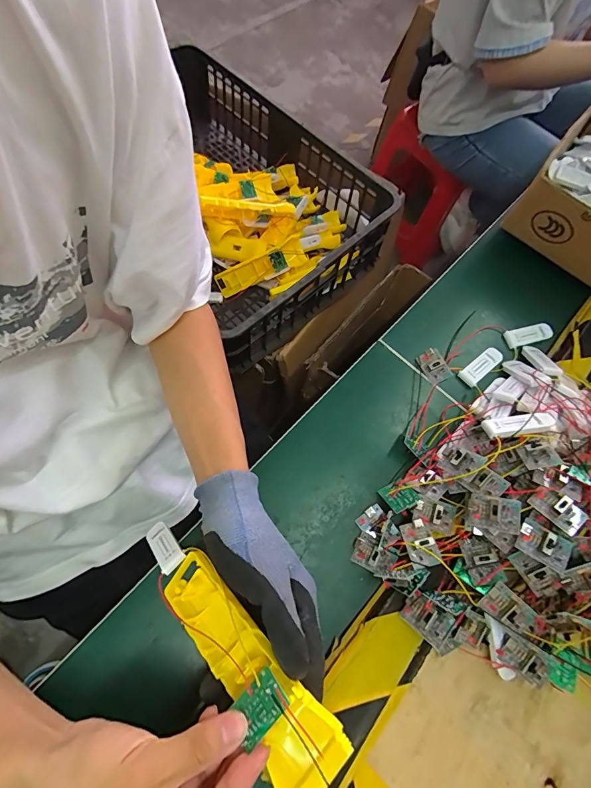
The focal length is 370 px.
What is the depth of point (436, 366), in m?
0.398
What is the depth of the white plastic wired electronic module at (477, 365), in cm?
40.8
